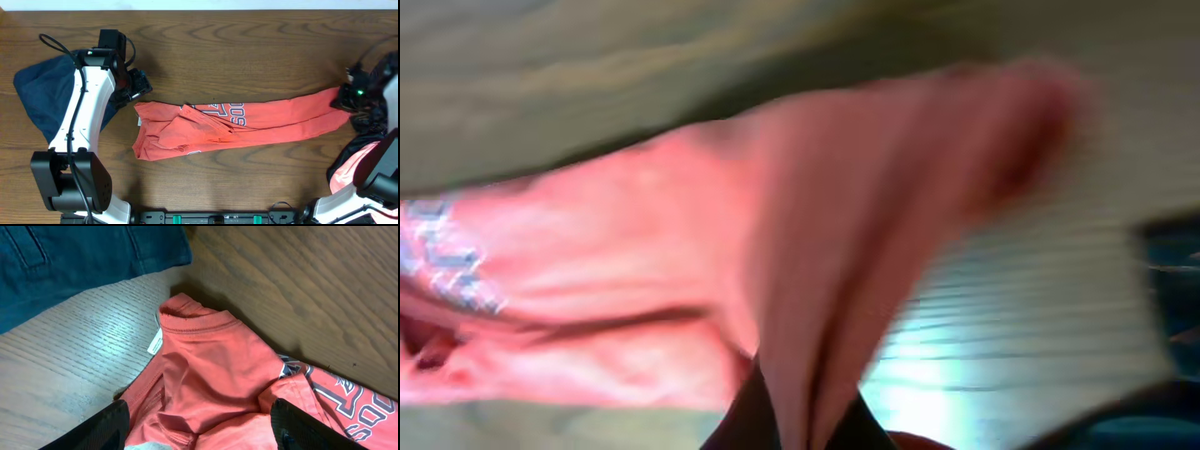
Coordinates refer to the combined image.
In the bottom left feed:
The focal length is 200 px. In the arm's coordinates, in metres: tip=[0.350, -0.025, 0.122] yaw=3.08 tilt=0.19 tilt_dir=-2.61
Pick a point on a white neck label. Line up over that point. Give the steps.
White neck label: at (154, 342)
Where the gripper would land: (182, 334)
Gap right in the image ≈ -0.030 m
Gap up in the image ≈ -0.016 m
Image right, in the arm's axes = (cos(yaw), sin(yaw)) = (cos(3.08), sin(3.08)) = (-0.998, 0.062)
Image up, in the arm's axes = (-sin(yaw), cos(yaw)) = (-0.062, -0.998)
Move = gap right · image right + gap up · image up = -0.030 · (-0.998, 0.062) + (-0.016) · (-0.062, -0.998) = (0.031, 0.014) m
Target = tip + move = (0.350, -0.025) + (0.031, 0.014) = (0.381, -0.011) m
Distance to move = √(0.031² + 0.014²) = 0.034 m
Lined up before moving (within 0.02 m)? 0.034 ≥ 0.02, so no
